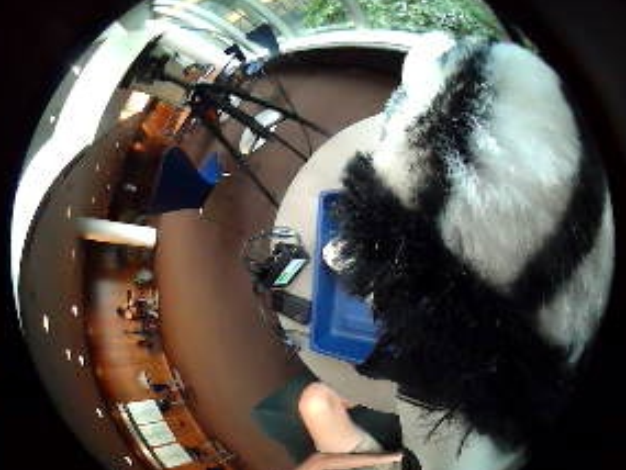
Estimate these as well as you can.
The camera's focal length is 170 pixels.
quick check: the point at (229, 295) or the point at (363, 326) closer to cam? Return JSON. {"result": "point at (363, 326)"}
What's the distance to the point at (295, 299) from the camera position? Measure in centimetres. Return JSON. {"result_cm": 50.7}
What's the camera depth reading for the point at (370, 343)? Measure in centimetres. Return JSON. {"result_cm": 38.2}
